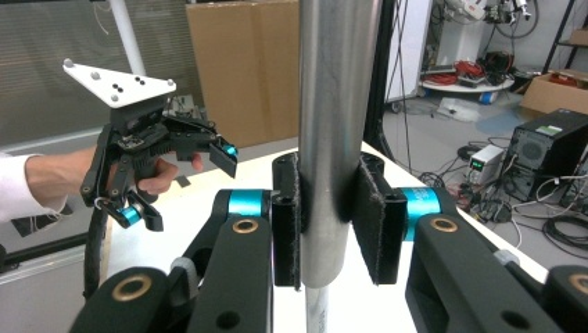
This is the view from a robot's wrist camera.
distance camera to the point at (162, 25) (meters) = 2.20
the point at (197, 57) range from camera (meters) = 1.71
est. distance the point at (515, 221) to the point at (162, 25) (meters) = 2.50
